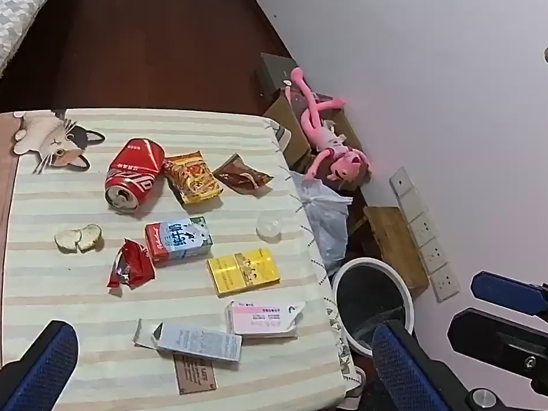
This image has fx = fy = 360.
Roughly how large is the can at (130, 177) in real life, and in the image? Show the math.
Actual size ~ 12.1 cm
Opposite edges: (113, 209), (151, 141)
Size in the image = sqrt((151 - 113)**2 + (209 - 141)**2) = 78 px
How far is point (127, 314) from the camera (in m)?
0.444
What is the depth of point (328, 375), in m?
0.472
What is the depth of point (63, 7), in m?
1.541
